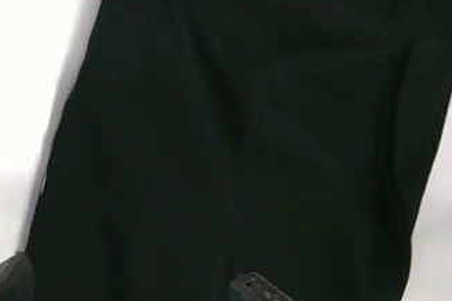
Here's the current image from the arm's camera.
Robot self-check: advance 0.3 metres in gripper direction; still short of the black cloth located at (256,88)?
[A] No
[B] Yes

A

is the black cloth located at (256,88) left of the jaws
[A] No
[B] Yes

A

